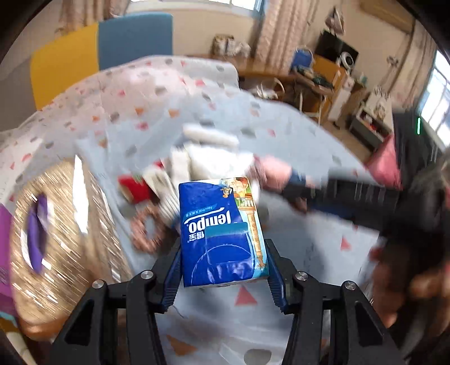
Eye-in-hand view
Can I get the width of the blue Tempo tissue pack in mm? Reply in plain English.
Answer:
I'd estimate 50 mm.
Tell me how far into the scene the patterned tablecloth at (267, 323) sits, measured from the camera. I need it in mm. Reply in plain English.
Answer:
Somewhere near 157 mm.
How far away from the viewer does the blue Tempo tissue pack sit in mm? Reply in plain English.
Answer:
The blue Tempo tissue pack sits about 106 mm away.
